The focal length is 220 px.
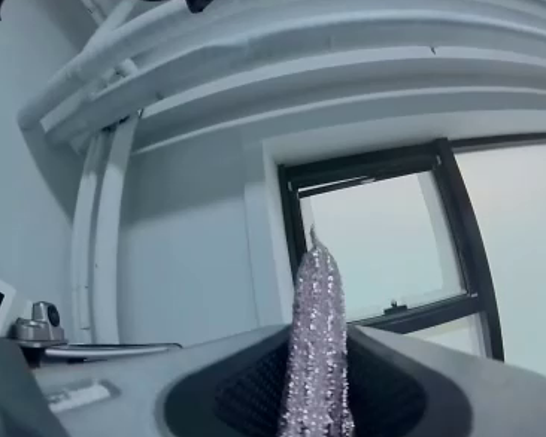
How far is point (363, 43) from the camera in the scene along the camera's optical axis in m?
0.65

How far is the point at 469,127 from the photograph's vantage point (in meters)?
0.85

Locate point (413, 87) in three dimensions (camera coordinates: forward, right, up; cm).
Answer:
(83.5, 64.4, 63.7)

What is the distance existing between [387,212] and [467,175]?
0.56m

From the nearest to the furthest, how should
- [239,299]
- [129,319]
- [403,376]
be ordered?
[403,376] → [239,299] → [129,319]

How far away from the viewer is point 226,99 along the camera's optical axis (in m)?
0.99

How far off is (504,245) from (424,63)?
1070mm

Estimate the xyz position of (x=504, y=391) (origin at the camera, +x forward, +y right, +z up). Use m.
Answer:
(0.029, 0.054, -0.046)

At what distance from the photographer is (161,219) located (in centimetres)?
99.8

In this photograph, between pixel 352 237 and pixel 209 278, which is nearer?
pixel 209 278

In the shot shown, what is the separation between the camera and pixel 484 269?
2.502ft

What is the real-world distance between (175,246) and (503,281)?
64.29 inches

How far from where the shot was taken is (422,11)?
52.8 cm

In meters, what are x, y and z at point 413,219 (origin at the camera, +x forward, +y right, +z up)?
(1.022, 0.728, -0.012)

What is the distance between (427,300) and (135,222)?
147.2 centimetres

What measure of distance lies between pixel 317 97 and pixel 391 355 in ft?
3.55

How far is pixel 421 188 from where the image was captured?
3.412ft

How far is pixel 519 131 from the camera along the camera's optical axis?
0.84 meters

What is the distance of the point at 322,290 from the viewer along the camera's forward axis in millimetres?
94

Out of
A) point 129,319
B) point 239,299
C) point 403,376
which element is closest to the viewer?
point 403,376

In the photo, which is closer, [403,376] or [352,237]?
[403,376]

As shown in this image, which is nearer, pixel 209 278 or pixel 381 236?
pixel 209 278

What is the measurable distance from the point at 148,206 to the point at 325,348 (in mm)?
1141
